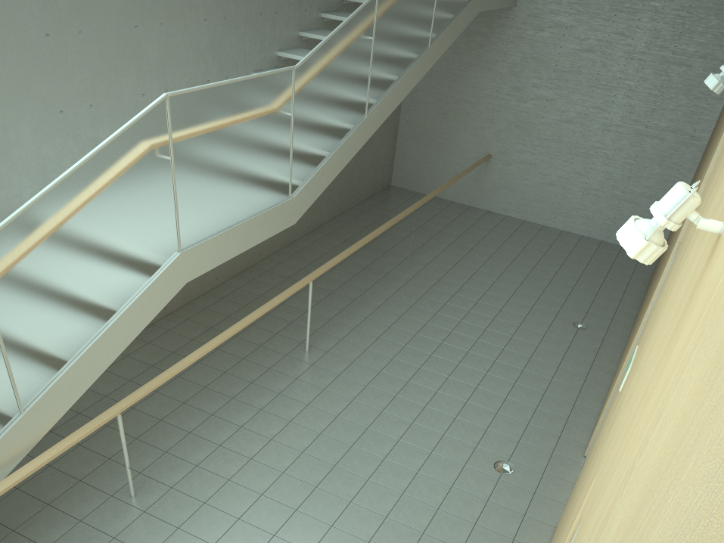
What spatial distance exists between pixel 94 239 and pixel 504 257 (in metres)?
6.95

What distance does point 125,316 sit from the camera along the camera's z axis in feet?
14.6

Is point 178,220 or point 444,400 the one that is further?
point 444,400

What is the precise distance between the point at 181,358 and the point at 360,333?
6.66 feet

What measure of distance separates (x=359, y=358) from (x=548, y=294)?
10.7 feet

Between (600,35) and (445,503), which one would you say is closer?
(445,503)

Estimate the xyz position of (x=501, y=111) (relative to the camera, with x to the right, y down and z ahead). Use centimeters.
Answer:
(217, -236, 1124)

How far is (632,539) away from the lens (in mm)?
856

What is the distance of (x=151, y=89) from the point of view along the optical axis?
259 inches

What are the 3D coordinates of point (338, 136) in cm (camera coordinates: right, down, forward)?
(-22, -121, 674)

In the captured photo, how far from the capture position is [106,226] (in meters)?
4.19

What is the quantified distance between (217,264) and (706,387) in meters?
4.77

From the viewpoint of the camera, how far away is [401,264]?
9359mm

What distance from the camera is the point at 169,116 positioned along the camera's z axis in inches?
178

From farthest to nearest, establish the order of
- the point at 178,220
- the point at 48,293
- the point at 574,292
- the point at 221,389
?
1. the point at 574,292
2. the point at 221,389
3. the point at 178,220
4. the point at 48,293

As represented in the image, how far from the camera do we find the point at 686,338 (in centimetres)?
133

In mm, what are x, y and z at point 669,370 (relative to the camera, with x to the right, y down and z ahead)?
(660, 208, 1389)

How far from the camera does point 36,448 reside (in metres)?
5.13

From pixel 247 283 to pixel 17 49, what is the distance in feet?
11.9

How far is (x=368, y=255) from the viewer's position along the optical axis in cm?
952

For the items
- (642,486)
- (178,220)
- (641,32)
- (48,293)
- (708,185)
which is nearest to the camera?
(642,486)

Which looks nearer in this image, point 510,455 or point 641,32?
point 510,455

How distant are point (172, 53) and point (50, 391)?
3842 mm
